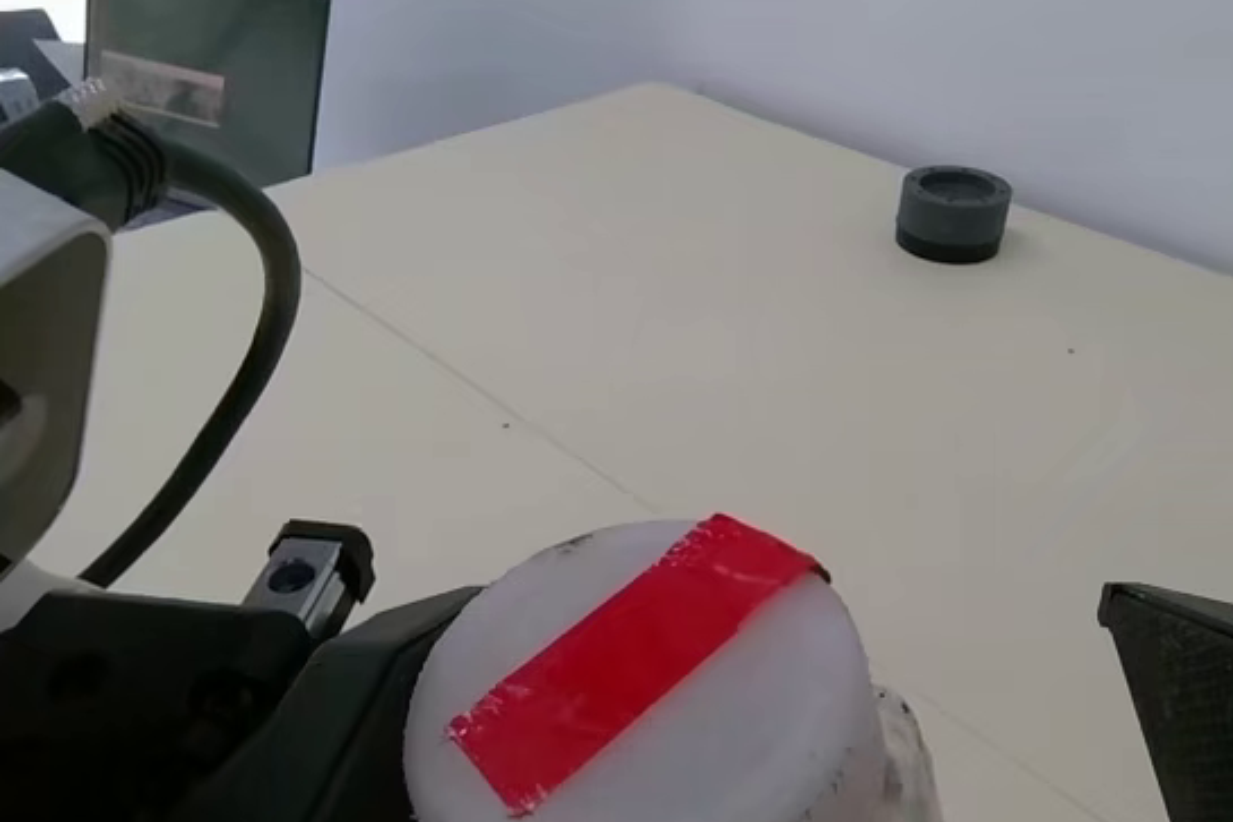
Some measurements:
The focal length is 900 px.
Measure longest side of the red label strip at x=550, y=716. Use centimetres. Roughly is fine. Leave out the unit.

3

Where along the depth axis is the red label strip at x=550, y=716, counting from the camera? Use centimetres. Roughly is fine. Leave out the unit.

7

